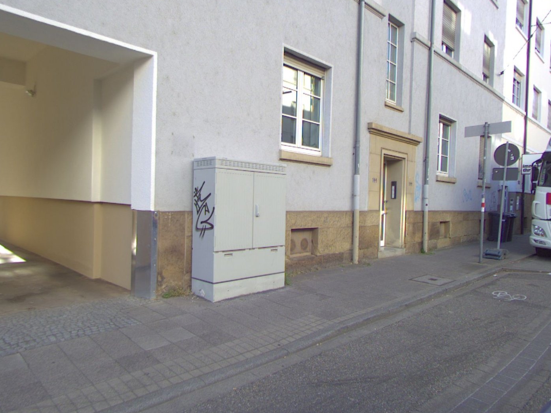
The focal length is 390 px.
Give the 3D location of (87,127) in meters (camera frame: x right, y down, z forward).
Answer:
(-3.00, -1.21, 6.09)

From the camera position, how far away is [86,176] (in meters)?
6.14

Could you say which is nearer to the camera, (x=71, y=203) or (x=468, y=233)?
(x=71, y=203)

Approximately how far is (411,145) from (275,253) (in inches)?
238

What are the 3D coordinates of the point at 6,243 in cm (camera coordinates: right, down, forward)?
(-677, 91, 944)

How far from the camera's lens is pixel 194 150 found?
5.45 m

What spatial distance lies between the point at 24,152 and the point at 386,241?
911 cm

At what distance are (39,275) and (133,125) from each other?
9.80ft

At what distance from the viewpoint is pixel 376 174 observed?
911 centimetres

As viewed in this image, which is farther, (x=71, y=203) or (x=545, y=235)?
(x=545, y=235)

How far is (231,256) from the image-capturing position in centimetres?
528

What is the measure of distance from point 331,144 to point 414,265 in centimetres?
305

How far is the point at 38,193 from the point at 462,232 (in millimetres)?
12349

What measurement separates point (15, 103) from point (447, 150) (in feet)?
40.9

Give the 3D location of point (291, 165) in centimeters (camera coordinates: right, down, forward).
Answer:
(28, -71, 698)

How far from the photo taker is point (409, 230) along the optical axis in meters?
10.4

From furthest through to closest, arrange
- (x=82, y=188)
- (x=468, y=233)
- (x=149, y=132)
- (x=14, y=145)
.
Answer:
(x=468, y=233)
(x=14, y=145)
(x=82, y=188)
(x=149, y=132)

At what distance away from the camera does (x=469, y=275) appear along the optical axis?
773cm

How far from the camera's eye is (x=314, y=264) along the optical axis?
24.6 feet

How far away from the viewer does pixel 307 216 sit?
7317 millimetres

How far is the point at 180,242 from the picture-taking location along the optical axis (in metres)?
5.27

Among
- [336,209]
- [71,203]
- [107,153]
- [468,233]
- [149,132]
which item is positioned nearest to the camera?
[149,132]

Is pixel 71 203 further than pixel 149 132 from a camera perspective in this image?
Yes
